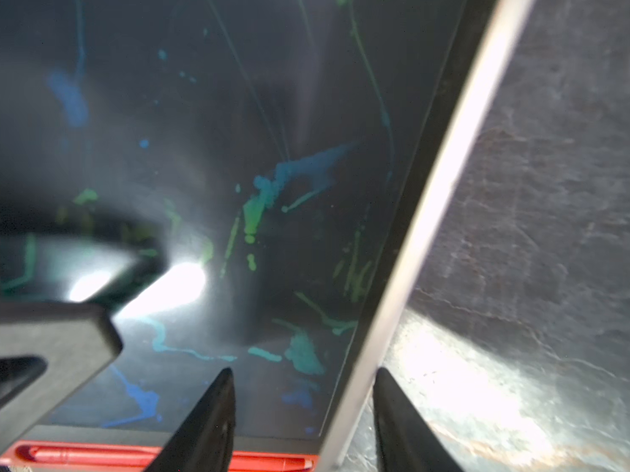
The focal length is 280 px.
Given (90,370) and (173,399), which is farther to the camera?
(173,399)

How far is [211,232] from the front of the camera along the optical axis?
91 mm

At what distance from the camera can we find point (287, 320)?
0.11m

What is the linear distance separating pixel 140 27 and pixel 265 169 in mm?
44

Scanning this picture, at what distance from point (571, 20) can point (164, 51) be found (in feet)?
0.36

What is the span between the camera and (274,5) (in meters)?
0.07

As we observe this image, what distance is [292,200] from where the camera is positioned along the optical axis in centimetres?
9.4

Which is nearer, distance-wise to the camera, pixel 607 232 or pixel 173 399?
pixel 607 232

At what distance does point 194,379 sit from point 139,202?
0.07 m

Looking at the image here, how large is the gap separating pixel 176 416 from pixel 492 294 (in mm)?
129

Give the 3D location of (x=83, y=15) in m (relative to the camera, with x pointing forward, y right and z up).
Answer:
(0.062, -0.055, 0.049)

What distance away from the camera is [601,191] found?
8.5 centimetres

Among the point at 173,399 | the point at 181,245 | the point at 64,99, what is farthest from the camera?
the point at 173,399

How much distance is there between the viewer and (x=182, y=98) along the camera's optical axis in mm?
72

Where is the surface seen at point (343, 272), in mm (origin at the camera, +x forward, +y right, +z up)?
(109, 10, -13)

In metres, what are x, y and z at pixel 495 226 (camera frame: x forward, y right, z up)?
(0.099, 0.060, 0.003)

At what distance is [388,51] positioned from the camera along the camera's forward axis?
0.08m

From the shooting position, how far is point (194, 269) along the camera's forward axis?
0.312ft

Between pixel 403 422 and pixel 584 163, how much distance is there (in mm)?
85

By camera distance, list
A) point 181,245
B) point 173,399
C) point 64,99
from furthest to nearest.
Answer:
point 173,399, point 181,245, point 64,99

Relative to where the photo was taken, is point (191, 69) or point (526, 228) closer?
point (191, 69)

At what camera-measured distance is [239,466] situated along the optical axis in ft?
0.41
